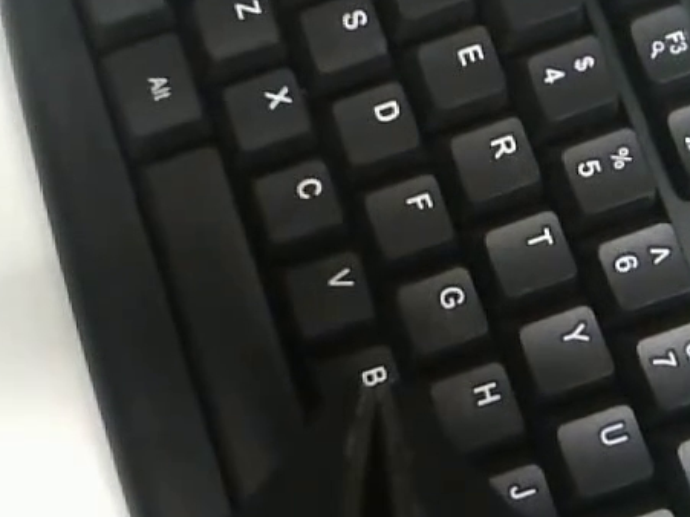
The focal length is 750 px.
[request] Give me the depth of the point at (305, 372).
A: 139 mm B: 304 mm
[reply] A
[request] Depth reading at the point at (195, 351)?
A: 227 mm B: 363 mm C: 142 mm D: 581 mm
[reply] C
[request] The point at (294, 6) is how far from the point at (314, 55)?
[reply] 11 mm
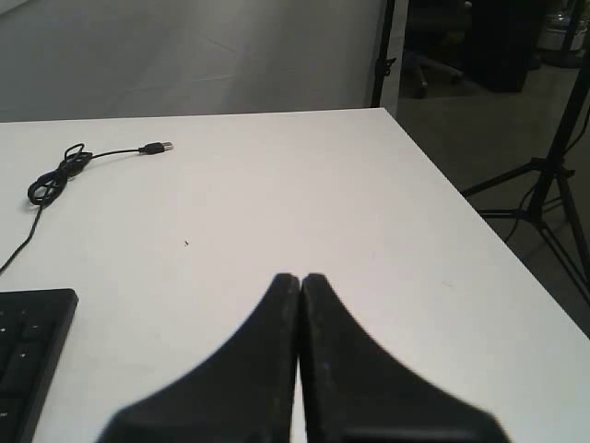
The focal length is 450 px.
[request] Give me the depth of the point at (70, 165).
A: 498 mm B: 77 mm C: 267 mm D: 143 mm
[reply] A
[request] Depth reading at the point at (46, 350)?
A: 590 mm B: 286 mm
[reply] B
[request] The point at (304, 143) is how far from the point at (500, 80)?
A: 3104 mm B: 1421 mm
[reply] A
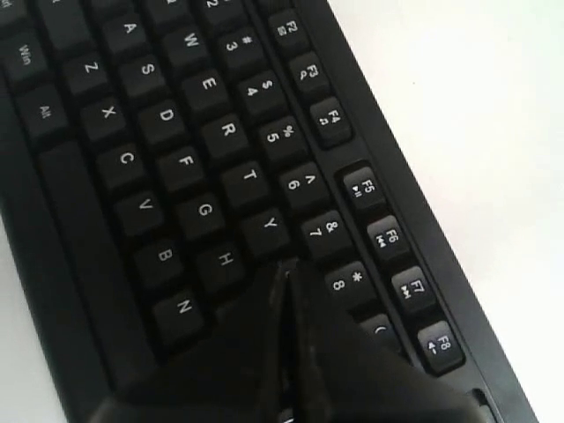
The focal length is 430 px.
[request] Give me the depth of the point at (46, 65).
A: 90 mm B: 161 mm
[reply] B
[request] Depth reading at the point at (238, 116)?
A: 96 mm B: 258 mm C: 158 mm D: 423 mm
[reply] C
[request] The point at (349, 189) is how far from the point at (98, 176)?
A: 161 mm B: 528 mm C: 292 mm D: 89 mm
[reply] D
